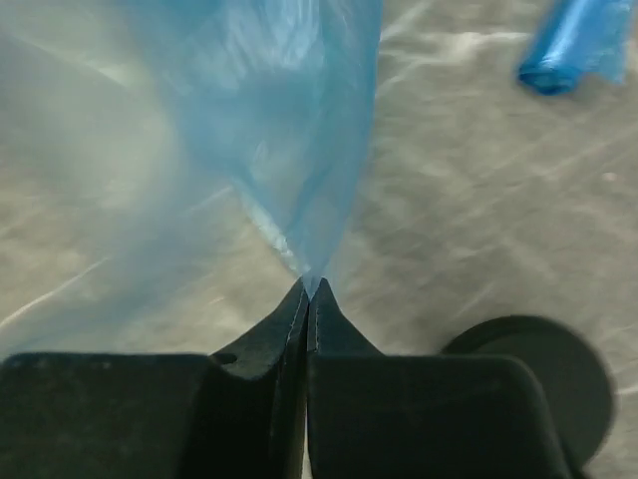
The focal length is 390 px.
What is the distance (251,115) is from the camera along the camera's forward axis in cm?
19.4

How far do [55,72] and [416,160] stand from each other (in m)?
0.184

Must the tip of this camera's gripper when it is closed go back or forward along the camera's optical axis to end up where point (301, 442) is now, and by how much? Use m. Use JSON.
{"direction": "back", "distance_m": 0.086}

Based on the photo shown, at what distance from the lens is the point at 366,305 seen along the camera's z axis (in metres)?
0.219

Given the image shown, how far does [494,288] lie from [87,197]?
225 mm

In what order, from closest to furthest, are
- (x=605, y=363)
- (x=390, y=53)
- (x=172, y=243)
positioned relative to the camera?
(x=390, y=53) < (x=172, y=243) < (x=605, y=363)

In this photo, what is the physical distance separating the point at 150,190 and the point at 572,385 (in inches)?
10.02

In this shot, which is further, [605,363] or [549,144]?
[605,363]

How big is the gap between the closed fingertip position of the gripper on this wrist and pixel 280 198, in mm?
69

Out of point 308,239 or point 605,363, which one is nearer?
point 308,239

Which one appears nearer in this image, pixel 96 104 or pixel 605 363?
pixel 96 104

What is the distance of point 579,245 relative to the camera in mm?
213

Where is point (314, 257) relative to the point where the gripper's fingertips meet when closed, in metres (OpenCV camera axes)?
(-0.001, -0.007, 0.063)

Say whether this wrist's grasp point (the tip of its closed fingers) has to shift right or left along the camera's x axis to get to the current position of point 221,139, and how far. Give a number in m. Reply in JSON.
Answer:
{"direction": "left", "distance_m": 0.047}

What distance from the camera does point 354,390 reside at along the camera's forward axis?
32 millimetres

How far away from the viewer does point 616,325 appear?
0.224m

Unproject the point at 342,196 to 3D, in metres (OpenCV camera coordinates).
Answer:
(0.008, -0.021, 0.204)

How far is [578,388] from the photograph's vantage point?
0.717ft

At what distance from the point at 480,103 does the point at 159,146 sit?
16.3 centimetres

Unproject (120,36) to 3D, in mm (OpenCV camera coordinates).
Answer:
(-99, -96, 186)

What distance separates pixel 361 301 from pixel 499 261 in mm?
79

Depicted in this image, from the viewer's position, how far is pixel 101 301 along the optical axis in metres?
0.217

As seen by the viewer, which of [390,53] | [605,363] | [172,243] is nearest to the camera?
[390,53]

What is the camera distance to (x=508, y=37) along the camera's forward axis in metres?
0.189

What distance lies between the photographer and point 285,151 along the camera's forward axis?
0.197 metres

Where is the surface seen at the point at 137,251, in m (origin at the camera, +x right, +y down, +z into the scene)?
(-0.102, 0.008, 0.210)
